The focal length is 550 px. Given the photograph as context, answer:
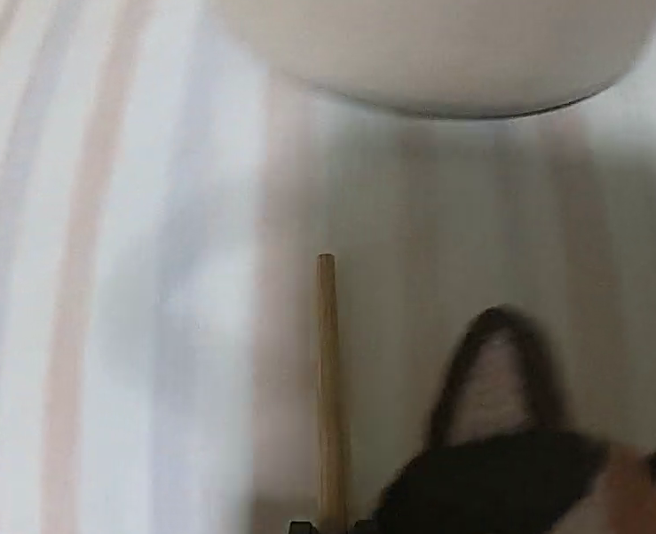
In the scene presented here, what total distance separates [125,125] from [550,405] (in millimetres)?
146

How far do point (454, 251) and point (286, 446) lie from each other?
63 mm

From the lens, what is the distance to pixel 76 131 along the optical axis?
0.164m

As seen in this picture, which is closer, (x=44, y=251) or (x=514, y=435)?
(x=514, y=435)

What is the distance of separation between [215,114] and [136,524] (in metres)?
0.116

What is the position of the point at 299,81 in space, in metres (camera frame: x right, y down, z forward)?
(-0.008, -0.056, 0.155)

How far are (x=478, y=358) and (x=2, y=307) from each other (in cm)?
13.7

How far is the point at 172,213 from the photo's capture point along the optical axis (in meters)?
0.146

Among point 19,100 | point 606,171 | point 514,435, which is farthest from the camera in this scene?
point 19,100

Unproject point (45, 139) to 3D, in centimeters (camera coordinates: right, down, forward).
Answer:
(-9.5, -4.8, 16.6)

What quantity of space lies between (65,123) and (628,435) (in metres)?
0.192

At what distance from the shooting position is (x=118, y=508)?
0.120 metres

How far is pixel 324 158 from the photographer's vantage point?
0.477ft

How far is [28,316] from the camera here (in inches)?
5.61

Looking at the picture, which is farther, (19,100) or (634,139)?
(19,100)

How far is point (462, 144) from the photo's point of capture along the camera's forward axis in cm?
14.2

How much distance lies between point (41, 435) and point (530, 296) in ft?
0.439

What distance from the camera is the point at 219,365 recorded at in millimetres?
129

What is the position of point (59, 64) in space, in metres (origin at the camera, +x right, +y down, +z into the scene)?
(-0.099, -0.082, 0.179)

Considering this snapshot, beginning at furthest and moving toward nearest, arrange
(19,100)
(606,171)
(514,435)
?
(19,100), (606,171), (514,435)

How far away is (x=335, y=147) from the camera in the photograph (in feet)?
0.479

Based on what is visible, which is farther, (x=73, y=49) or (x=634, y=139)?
(x=73, y=49)

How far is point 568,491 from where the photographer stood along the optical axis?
0.355 ft
